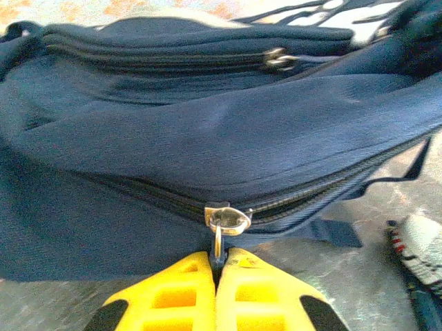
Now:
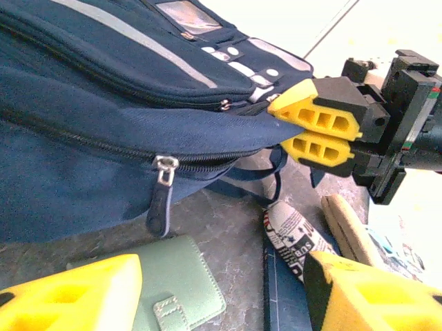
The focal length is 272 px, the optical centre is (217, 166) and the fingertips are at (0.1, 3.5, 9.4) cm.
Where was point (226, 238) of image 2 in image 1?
[350, 269]
